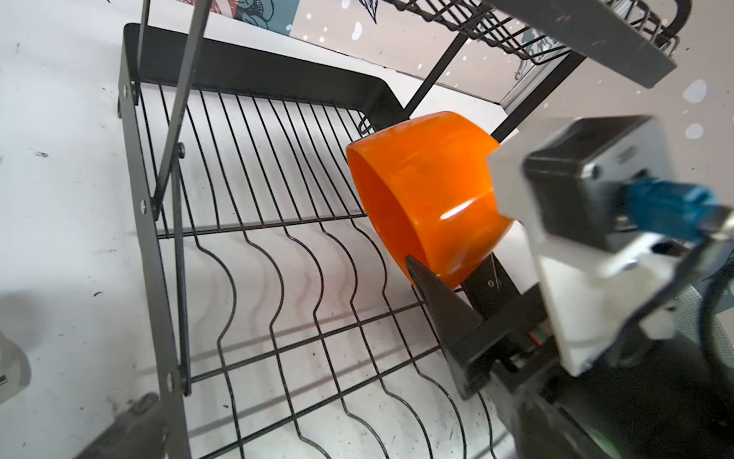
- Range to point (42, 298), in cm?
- 19.9 cm
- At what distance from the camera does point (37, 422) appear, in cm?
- 17.4 cm
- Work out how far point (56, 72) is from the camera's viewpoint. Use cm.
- 27.5 cm
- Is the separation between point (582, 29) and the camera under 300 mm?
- yes
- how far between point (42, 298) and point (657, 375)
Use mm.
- 304 mm
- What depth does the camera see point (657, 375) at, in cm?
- 15.2 cm
